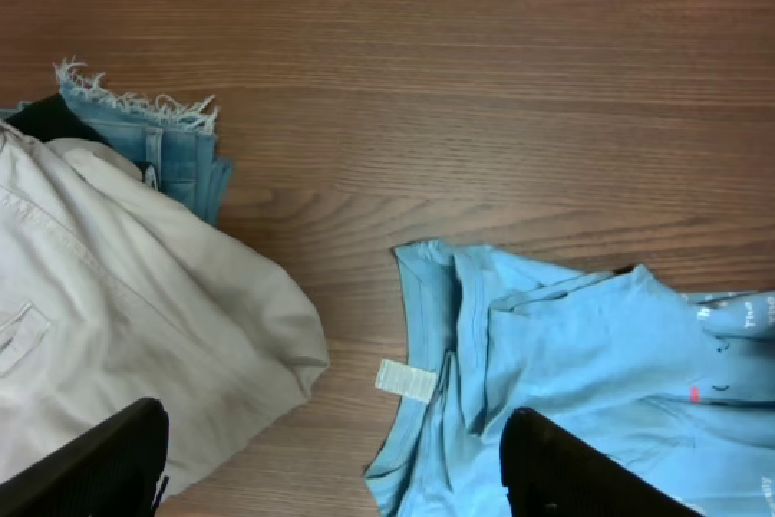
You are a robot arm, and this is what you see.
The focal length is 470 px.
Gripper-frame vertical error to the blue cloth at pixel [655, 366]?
Go 7.2 in down.
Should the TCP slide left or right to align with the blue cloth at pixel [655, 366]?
Looks like right.
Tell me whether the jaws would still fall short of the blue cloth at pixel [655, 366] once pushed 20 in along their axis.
No
